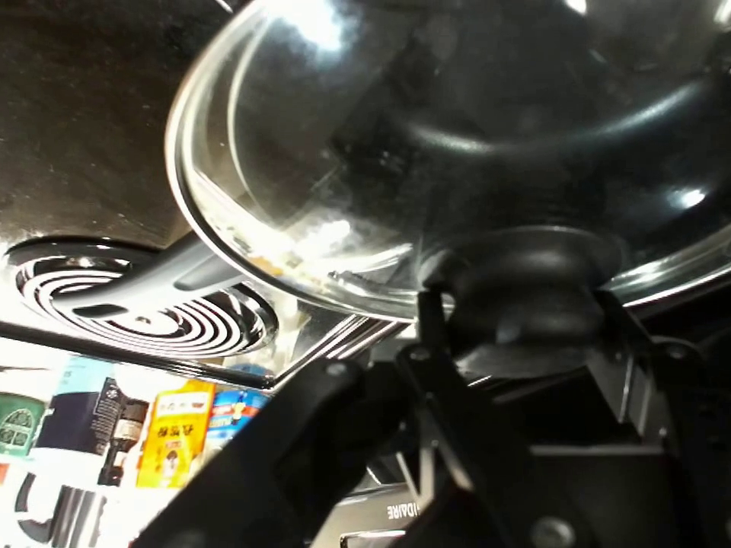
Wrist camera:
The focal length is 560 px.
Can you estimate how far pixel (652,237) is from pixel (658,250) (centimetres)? 0.7 cm
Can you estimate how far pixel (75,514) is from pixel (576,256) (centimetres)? 136.5 cm
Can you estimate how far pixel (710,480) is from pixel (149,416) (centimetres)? 90.2 cm
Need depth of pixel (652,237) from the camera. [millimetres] 173 mm
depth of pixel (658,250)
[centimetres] 17.7 cm
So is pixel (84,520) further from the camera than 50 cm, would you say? Yes
